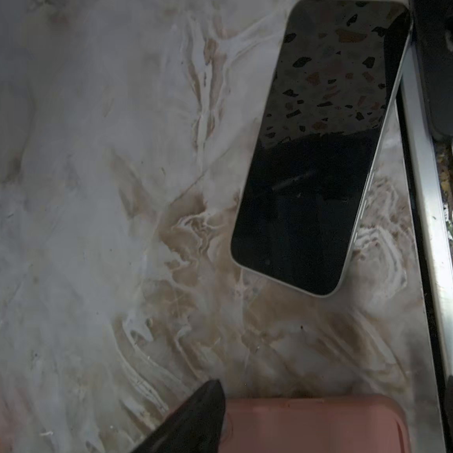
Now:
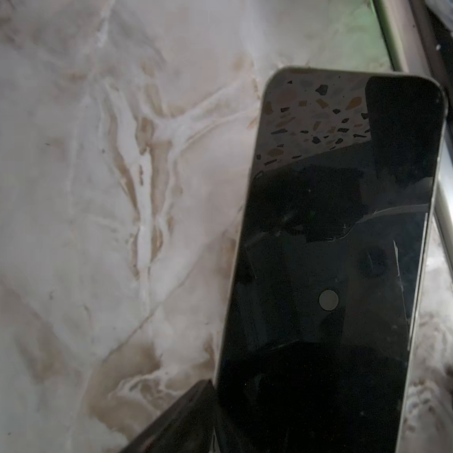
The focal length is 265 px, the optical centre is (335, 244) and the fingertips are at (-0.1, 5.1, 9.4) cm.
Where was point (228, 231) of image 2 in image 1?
[257, 118]
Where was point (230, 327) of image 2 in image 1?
[250, 174]
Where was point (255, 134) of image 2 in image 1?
[279, 49]
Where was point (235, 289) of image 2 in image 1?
[255, 154]
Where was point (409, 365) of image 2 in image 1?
[364, 207]
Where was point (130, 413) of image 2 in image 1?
[184, 239]
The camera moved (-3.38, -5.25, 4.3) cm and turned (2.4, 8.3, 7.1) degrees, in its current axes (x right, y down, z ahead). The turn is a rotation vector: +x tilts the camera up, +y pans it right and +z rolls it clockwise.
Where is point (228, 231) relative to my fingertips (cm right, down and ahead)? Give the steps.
Same point in image 1: (257, 118)
Lens distortion: small, but non-square pixels can throw off triangulation
Depth ≈ 11.4 cm
Right of the camera = (x - centre x) * depth / focal length = (228 - 335) * 11.4 / 265 = -4.6 cm
Down from the camera = (y - centre y) * depth / focal length = (231 - 244) * 11.4 / 265 = -0.6 cm
Offset = (right, down, depth) - fingertips = (-4.6, -0.6, 11.4) - (-0.1, 5.1, 9.4) = (-4.5, -5.7, 2.0) cm
Between the fingers? no
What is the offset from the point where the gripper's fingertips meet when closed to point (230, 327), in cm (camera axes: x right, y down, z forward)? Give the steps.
Same point in image 1: (250, 174)
Lens distortion: small, but non-square pixels can throw off triangulation
Depth ≈ 10.0 cm
Right of the camera ≈ -3.9 cm
Down from the camera ≈ 2.9 cm
Offset = (right, down, depth) - fingertips = (-3.9, 2.9, 10.0) - (-0.1, 5.1, 9.4) = (-3.8, -2.2, 0.6) cm
Between the fingers? no
